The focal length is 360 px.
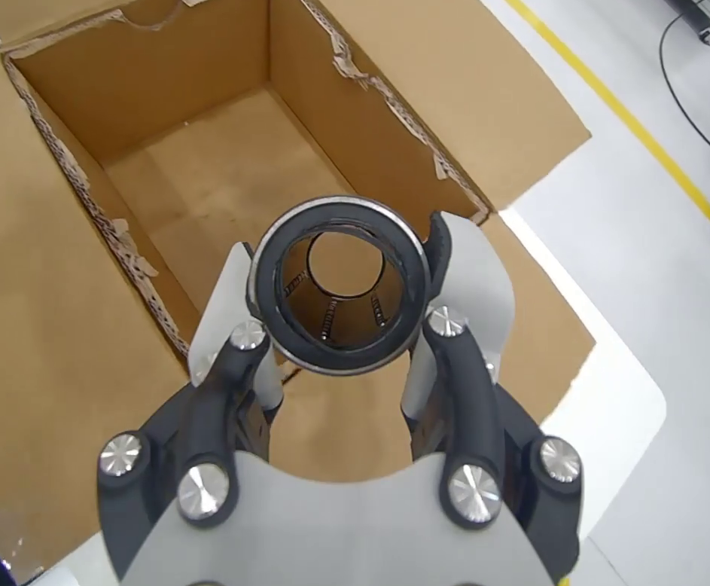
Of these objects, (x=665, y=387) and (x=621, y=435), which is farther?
(x=665, y=387)

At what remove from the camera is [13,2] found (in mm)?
201

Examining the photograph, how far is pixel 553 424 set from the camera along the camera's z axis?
1.380ft

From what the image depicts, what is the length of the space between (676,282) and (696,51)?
5.680 ft

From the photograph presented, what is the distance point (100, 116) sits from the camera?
307 millimetres

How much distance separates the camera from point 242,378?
0.08 metres

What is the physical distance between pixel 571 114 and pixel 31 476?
1.415 ft

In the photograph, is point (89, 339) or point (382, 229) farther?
point (89, 339)

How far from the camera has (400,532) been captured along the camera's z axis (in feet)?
0.19

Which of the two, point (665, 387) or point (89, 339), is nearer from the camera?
point (89, 339)

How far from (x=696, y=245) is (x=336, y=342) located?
1952 millimetres

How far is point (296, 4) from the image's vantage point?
280 mm

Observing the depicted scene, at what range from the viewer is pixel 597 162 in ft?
4.53

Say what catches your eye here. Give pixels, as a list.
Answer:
- metal sleeve (330, 325)

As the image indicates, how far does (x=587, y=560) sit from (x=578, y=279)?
2.677 feet

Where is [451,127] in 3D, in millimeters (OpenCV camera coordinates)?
(75, -130, 267)

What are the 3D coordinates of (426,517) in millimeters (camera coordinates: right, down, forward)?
(11, 35, 59)

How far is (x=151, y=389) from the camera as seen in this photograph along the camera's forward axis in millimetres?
198
